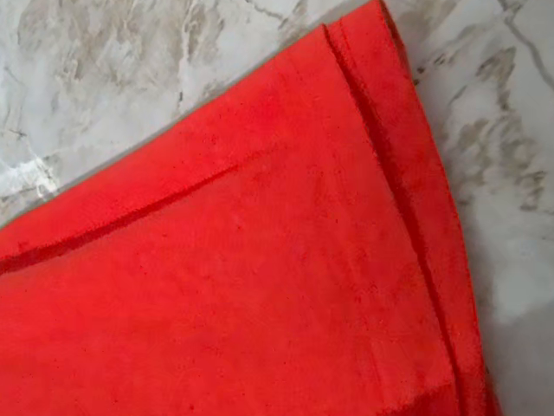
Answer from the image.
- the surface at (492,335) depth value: 5.8 inches
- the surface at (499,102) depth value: 6.1 inches
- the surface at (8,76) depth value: 11.9 inches
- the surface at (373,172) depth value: 6.6 inches
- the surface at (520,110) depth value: 6.0 inches
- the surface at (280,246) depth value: 7.2 inches
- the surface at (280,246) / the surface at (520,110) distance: 3.1 inches
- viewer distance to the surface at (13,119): 11.5 inches
